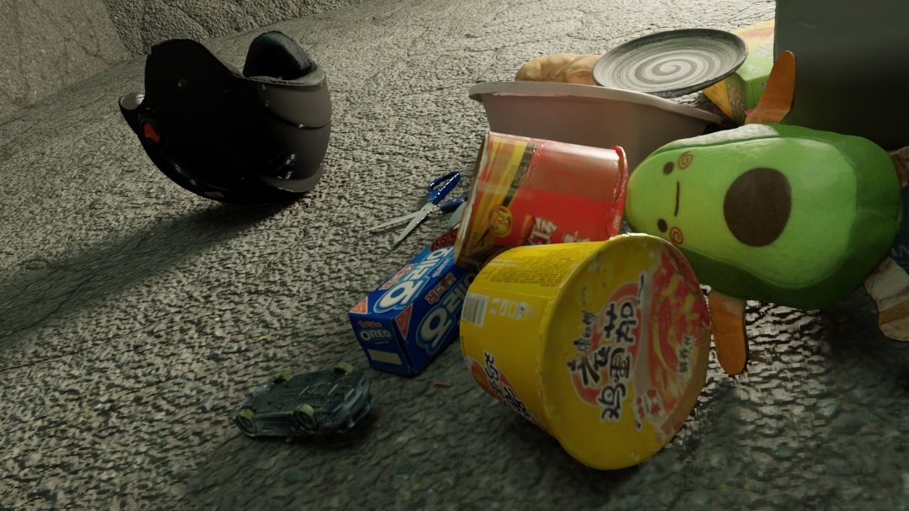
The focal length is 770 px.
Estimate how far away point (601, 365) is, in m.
0.437
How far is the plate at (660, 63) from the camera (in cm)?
88.7
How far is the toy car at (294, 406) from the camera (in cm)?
57.6
